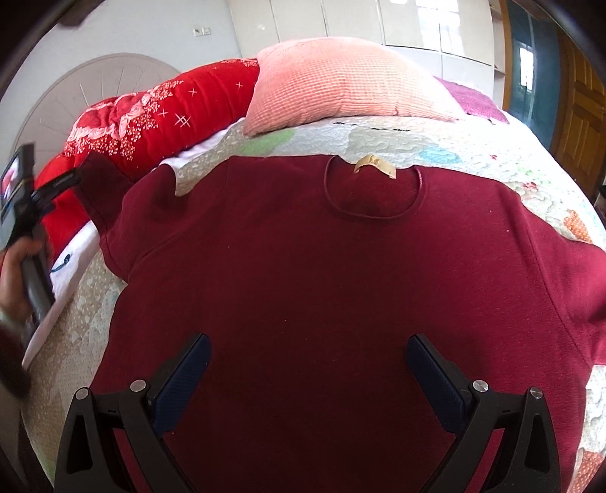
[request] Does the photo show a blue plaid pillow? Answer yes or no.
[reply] No
[request] Locate the pink ribbed pillow with one point.
[reply] <340, 83>
[request] Locate the patterned bedspread with one point.
[reply] <474, 147>
[request] What's the depth to point <151, 107> in cm? Digits only.
[reply] 31.3
[request] what depth is the tan label at
[cm] Digits only.
[reply] 20.6
